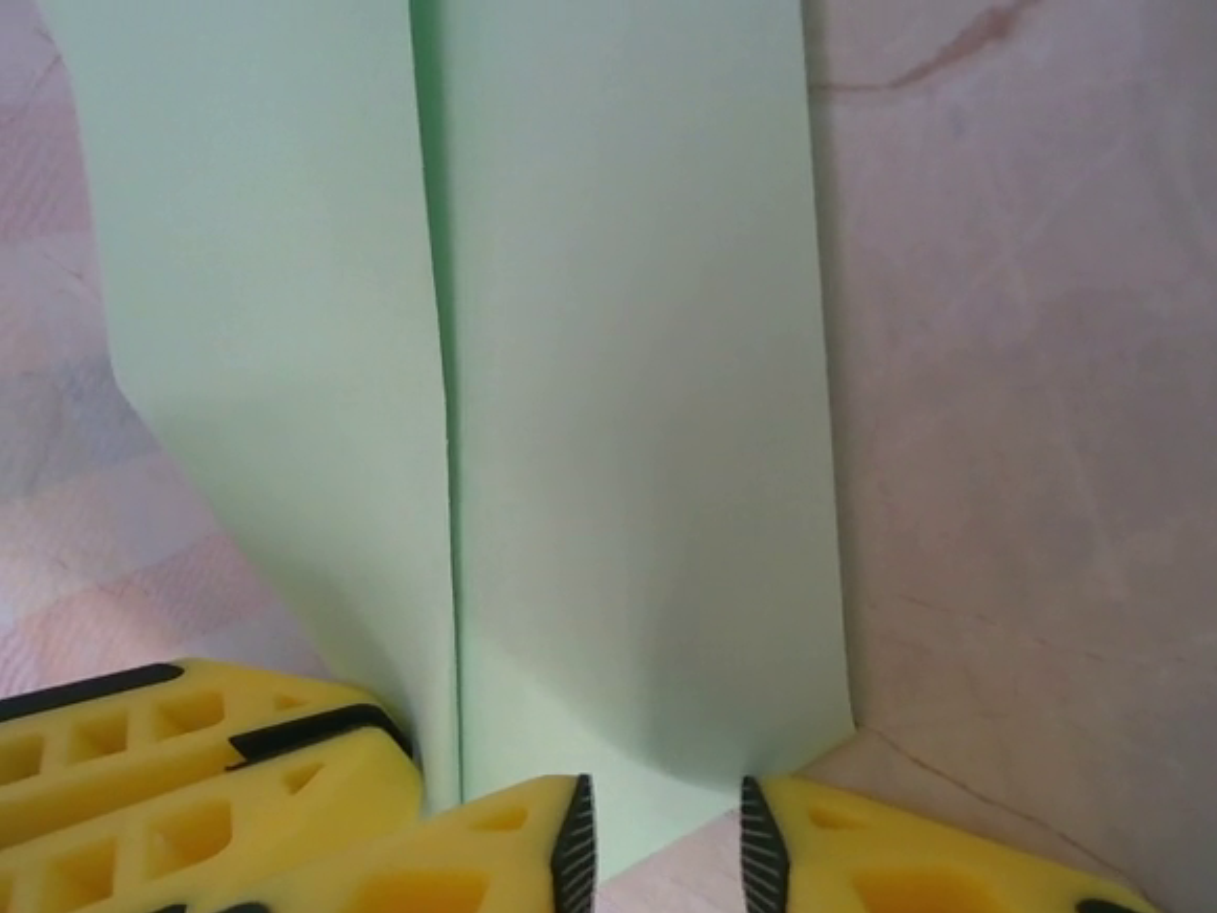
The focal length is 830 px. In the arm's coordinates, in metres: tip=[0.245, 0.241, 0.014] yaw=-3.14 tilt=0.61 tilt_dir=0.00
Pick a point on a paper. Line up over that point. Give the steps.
Paper: pixel (621, 187)
Where the gripper would land: (696, 785)
Error right in the picture ≈ -0.007 m
Error up in the picture ≈ 0.066 m
Picture right, in the arm's axes = (cos(yaw), sin(yaw)) = (cos(-3.14), sin(-3.14)) = (-1.000, -0.002)
Picture up, in the arm's axes = (-sin(yaw), cos(yaw)) = (0.002, -1.000)
Move = error right * picture right + error up * picture up = -0.007 * (-1.000, -0.002) + 0.066 * (0.002, -1.000) = (0.007, -0.066) m
New position = tip + move = (0.245, 0.241) + (0.007, -0.066) = (0.252, 0.175) m
Distance to move = sqrt(0.007^2 + (-0.066)^2) = 0.066 m
Lined up already (within 0.02 m)? 0.066 >= 0.02, so no
